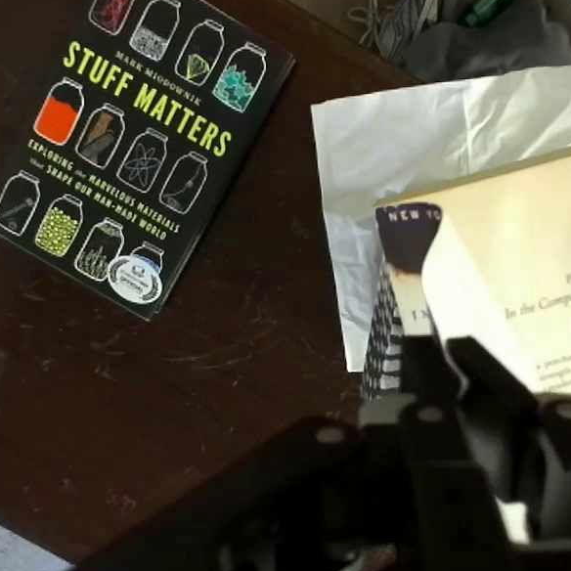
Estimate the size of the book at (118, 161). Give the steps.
Physical span ≈ 22.5 cm
Opposite edges: (59, 269), (206, 2)
Span in the image = √((206 - 59)² + (269 - 2)²) = 305 px
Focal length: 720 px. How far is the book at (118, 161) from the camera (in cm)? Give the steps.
Depth = focal length × physical span / span in the image = 720 × 22.5 / 305 = 53.1 cm
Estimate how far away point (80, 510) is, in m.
0.602
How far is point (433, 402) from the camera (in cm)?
13.4
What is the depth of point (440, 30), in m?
1.180
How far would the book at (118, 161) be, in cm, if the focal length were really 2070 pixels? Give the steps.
Depth = focal length × physical span / span in the image = 2070 × 22.5 / 305 = 152.7 cm
